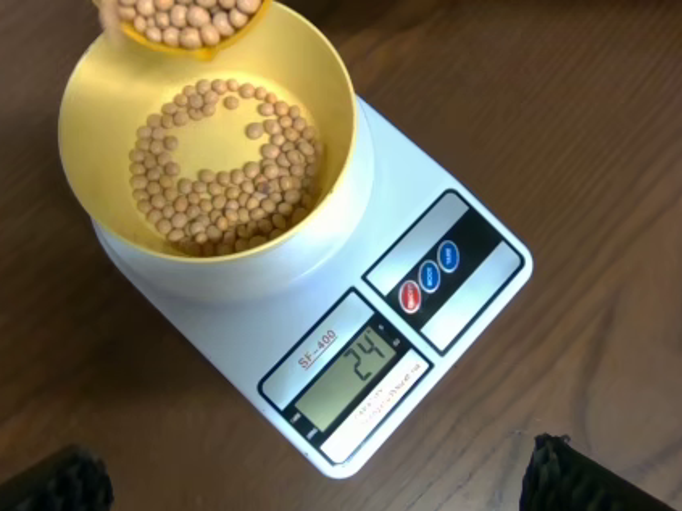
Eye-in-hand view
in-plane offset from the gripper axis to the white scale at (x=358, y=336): right: 2cm, down: 6cm
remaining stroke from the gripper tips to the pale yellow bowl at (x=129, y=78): 18cm
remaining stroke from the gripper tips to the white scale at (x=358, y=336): 15cm
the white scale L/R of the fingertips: right
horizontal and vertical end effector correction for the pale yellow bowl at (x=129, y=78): left: 9cm, up: 5cm
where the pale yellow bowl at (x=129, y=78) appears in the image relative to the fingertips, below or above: above
